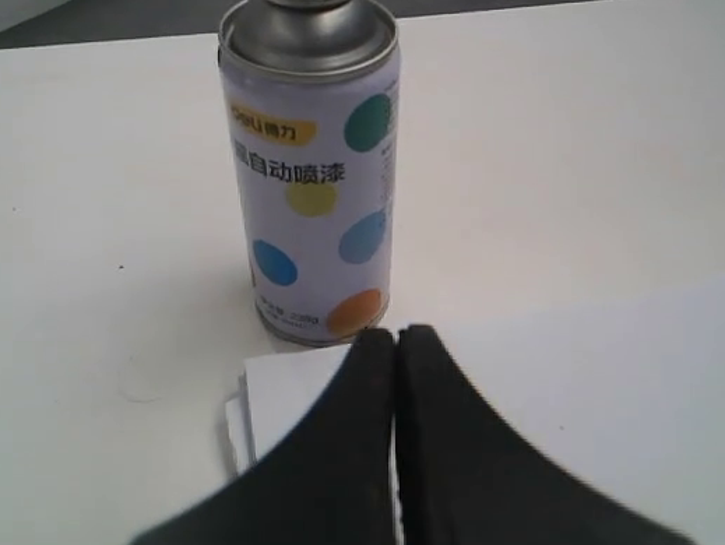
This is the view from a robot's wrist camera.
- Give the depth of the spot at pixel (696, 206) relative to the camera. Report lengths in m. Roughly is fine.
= 0.36
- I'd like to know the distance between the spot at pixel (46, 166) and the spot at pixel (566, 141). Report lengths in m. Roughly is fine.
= 0.29
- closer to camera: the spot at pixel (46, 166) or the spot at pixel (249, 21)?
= spot at pixel (249, 21)
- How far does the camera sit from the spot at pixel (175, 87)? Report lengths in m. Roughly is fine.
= 0.42
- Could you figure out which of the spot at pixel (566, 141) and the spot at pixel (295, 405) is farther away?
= spot at pixel (566, 141)
